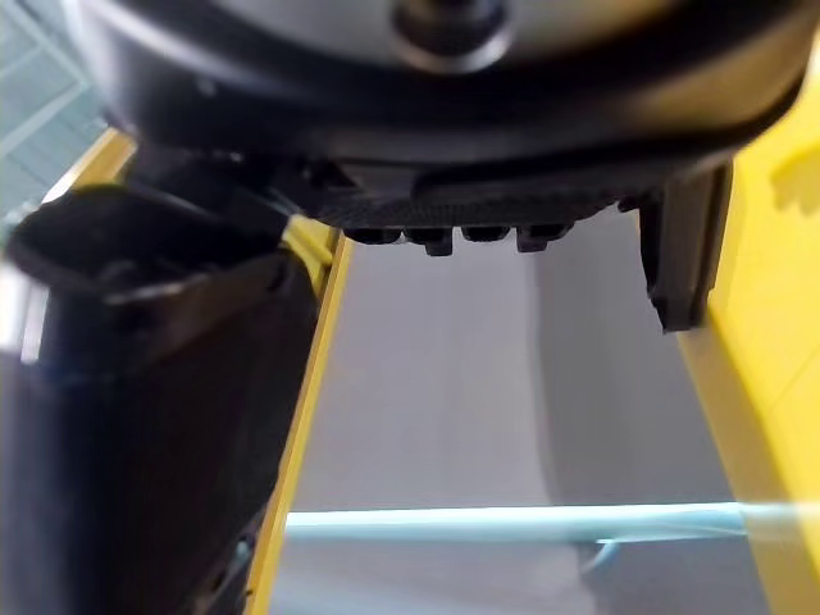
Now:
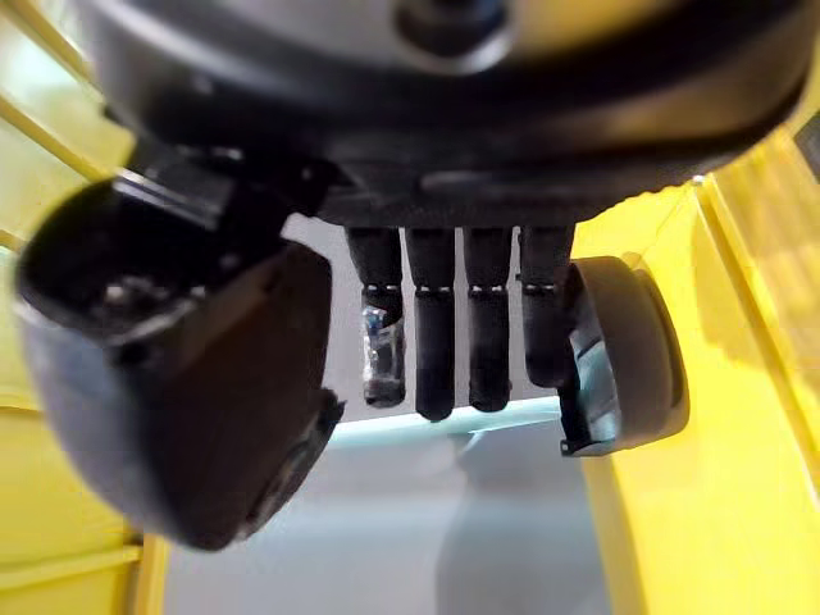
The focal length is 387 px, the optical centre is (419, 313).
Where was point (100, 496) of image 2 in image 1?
moved
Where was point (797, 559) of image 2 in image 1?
out of view
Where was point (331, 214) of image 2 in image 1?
on the gripper
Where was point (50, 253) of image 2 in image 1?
on the gripper
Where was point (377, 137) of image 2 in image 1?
on the gripper
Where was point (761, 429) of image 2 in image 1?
out of view
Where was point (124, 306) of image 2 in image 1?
on the gripper
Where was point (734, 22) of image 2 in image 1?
on the gripper
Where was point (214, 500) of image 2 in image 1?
on the gripper
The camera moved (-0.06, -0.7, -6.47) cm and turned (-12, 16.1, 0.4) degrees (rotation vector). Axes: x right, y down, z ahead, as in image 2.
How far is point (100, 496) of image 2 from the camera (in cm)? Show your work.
Same point in image 1: it moved, so can't triangulate
Depth by eye ≈ 5.5 cm
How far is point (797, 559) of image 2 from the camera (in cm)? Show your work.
Same point in image 1: out of view, so can't triangulate
Depth by eye ≈ 14.5 cm
